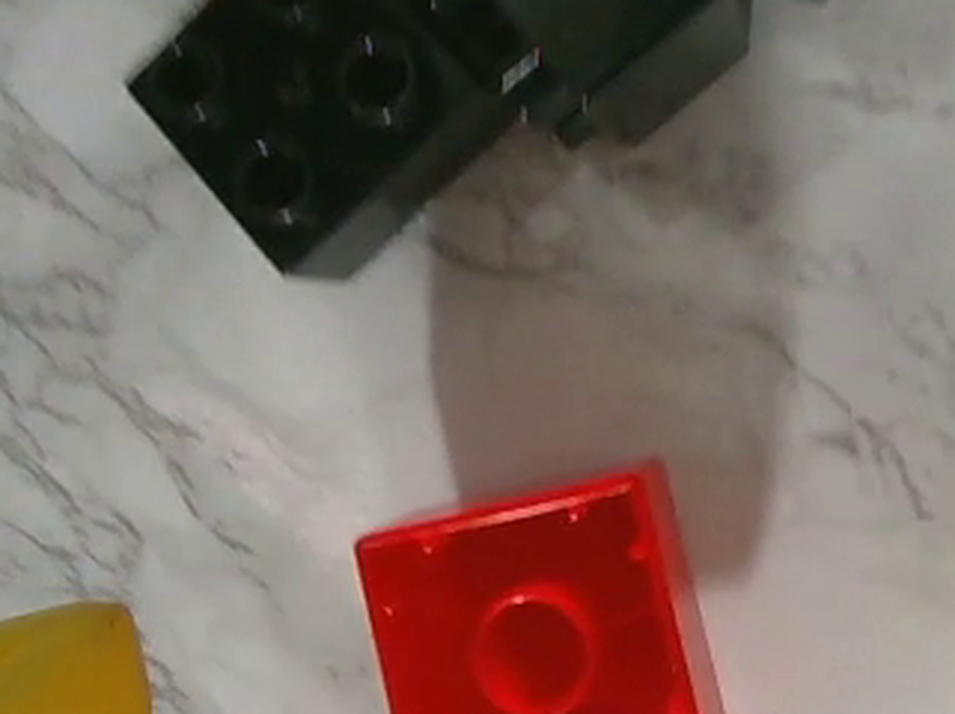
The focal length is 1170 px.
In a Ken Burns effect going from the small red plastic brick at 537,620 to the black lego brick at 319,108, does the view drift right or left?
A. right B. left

B

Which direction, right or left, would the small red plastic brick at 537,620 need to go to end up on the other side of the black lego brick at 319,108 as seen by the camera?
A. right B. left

B

